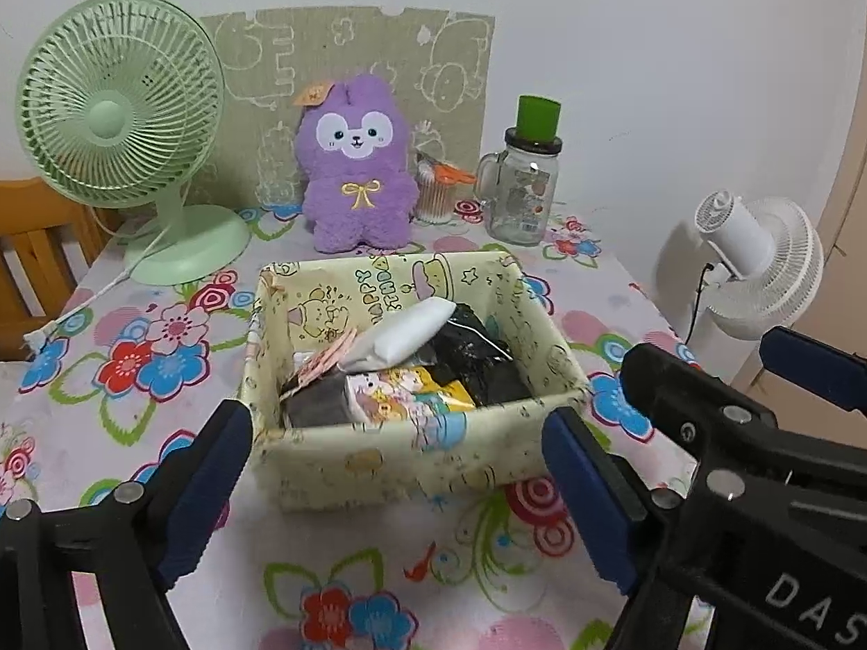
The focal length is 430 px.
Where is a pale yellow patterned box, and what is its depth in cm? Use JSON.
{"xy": [306, 302], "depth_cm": 33.1}
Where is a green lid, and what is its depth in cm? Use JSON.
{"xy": [537, 114], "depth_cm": 45.0}
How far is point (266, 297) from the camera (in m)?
0.290
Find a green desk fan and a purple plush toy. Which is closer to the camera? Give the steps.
Green desk fan: at (121, 85), depth ≈ 27.9 cm
Purple plush toy: at (352, 142), depth ≈ 47.6 cm
Depths: 27.9 < 47.6
Answer: green desk fan
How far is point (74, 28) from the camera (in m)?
0.235
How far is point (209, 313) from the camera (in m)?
0.416
